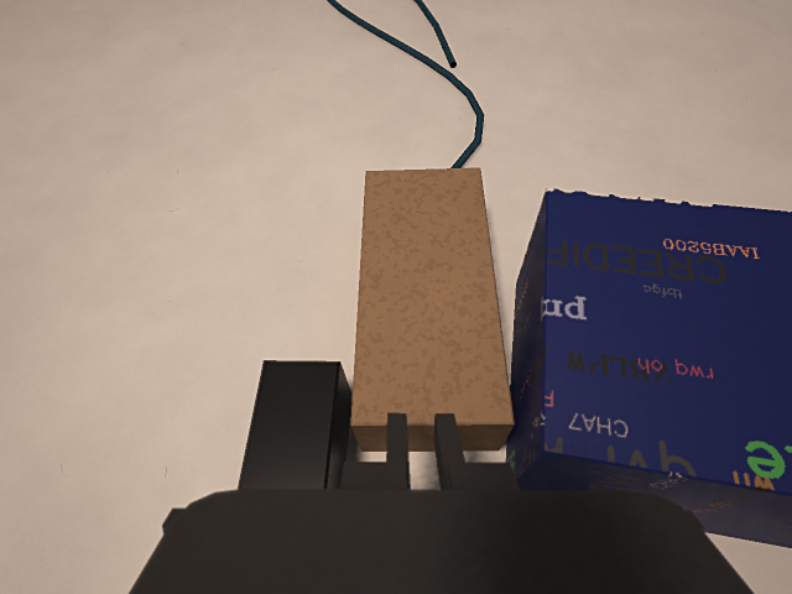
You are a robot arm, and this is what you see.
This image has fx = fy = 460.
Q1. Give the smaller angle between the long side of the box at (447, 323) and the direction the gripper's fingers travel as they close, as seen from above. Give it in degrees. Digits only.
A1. 90

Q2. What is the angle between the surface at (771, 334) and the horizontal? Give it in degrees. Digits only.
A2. 0

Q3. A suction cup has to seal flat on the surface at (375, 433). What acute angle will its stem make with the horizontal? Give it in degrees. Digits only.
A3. 0

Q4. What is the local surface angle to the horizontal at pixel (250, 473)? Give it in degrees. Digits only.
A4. 0

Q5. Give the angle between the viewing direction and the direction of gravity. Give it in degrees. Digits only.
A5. 32

